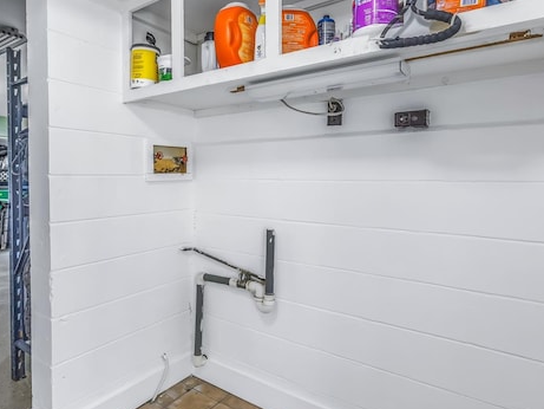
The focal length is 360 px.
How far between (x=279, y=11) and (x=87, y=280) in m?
1.49

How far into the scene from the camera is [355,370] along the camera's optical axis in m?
1.72

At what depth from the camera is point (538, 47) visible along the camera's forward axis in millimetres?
1170

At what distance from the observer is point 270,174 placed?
1956 millimetres

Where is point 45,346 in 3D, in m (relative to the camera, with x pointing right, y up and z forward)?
(-1.06, -0.66, 1.62)

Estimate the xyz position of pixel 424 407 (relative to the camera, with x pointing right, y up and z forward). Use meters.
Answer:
(0.65, -0.87, 1.55)

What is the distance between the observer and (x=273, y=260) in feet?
6.27

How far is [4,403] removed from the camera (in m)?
1.98

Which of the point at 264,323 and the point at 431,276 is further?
the point at 264,323

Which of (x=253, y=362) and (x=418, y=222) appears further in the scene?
(x=253, y=362)

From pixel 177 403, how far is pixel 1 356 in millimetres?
1505

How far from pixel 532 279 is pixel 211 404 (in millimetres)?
1687

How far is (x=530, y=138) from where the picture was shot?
1.31 meters

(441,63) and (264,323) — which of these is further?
(264,323)

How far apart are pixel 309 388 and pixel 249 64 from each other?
5.22 feet

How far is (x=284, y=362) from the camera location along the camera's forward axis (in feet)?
6.37

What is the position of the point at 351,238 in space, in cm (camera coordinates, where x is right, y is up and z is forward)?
(37, -16, 171)

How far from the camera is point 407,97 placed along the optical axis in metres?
1.55

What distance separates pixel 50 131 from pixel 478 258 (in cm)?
188

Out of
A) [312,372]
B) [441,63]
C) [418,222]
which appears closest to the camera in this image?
[441,63]

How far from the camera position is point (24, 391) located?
2105mm

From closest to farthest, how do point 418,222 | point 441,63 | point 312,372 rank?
point 441,63
point 418,222
point 312,372

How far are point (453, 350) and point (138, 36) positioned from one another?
7.12 ft
